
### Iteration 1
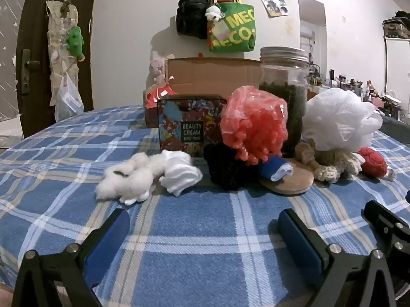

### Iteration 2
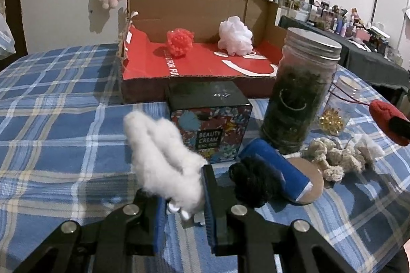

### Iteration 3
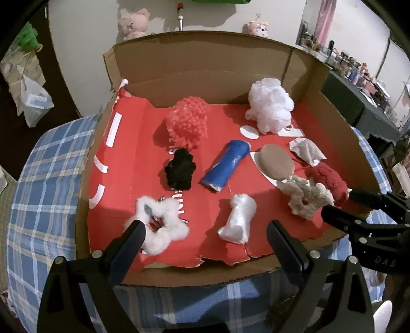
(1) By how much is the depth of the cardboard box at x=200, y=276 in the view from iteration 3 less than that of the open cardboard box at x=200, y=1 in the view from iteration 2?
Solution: 0.313 m
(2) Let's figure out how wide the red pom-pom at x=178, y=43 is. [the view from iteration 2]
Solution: 0.052 m
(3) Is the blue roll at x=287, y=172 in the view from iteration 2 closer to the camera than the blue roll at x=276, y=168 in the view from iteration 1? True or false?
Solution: False
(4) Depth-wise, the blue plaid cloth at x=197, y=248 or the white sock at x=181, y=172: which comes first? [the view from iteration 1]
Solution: The blue plaid cloth
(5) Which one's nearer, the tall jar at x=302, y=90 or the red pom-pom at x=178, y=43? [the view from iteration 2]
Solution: The tall jar
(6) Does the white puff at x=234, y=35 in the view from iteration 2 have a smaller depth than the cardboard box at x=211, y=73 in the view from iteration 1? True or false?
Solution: True
